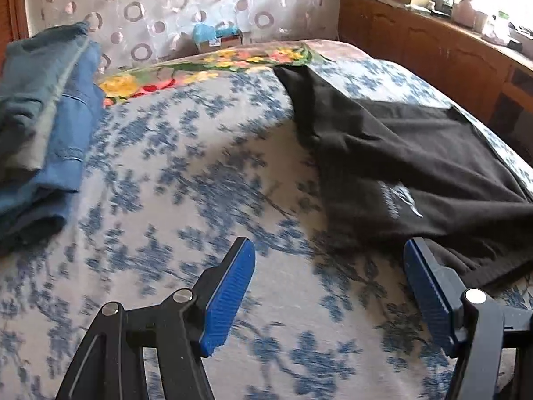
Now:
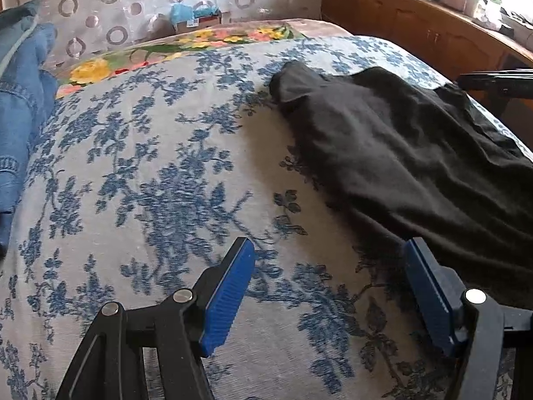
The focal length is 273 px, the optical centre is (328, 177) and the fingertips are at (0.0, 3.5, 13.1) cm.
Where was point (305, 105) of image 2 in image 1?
[323, 121]
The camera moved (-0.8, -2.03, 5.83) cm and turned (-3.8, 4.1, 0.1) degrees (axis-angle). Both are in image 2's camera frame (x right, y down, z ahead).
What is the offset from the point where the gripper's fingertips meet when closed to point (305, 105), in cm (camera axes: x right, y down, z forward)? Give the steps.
Match in image 1: (323, 121)
Lens distortion: small
Corrected for the turn = (323, 121) rotated by (3.8, -4.1, -0.1) degrees = (303, 102)
Parallax in y = 102 - 105 = -3 px, too small to triangulate
Depth by eye ~ 19.7 cm
Right of the camera ~ -1.8 cm
Down from the camera ~ -5.3 cm
Offset = (right, down, depth) - fingertips = (-1.8, -5.3, 19.7) - (0.0, 3.5, 13.1) = (-1.8, -8.8, 6.6) cm
Between the fingers? no
